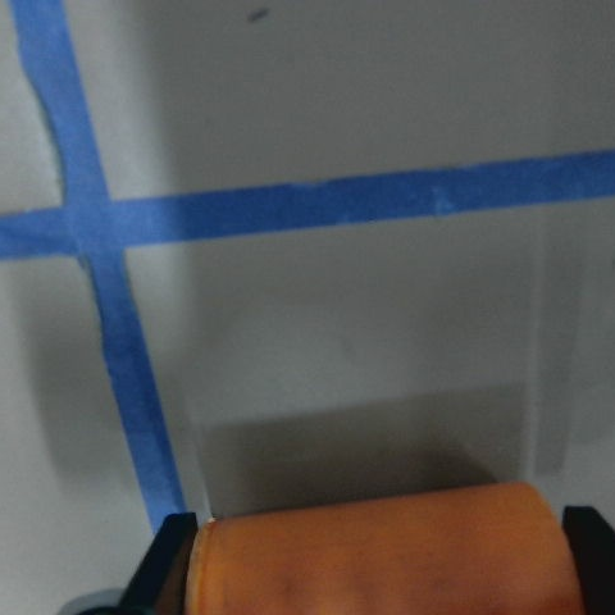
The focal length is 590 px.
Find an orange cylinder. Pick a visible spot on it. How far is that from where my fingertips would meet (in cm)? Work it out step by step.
Where the fingertips would meet: pixel (375, 523), depth ≈ 16.0 cm
Orange cylinder: pixel (474, 550), depth ≈ 12.6 cm
Forward = object depth − fingertip depth = 12.6 − 16.0 = -3.4 cm
Right of the fingertips ≈ 1.8 cm
Down from the fingertips ≈ -0.6 cm
Distance = √(forward² + right² + down²) = √((-3.4)² + 1.8² + (-0.6)²) = 3.9 cm
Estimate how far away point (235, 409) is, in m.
0.142
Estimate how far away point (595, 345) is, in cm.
14.2
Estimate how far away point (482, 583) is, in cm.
12.2
